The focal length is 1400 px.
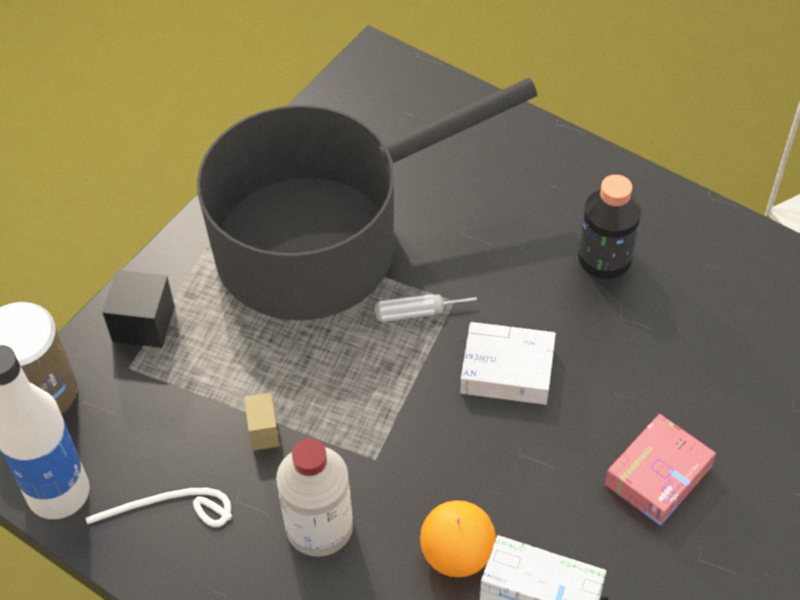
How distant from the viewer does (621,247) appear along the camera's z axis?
1437mm

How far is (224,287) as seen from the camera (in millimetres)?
1481

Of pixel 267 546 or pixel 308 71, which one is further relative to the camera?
pixel 308 71

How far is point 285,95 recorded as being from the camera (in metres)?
2.705

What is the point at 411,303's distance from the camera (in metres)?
1.439

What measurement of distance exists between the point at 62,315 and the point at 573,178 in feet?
3.813

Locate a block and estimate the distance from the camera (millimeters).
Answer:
[139,308], 1401 millimeters

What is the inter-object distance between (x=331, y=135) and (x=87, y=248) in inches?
43.70

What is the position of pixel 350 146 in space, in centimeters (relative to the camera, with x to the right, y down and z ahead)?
(-5.3, -16.4, 149.9)

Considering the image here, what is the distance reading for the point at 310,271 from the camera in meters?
1.384

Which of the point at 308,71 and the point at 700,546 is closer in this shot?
the point at 700,546

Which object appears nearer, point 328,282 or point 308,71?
point 328,282

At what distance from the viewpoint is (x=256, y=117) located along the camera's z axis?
1.470 meters

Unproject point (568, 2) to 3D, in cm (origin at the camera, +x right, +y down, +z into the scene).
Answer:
(34.2, -60.4, 284.2)

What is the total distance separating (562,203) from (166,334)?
45.3 cm

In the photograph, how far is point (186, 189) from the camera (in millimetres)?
2571

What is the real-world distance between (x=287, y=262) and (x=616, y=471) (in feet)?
1.229

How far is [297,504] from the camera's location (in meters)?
1.222

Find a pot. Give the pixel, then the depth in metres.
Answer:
(313, 203), 1.540 metres
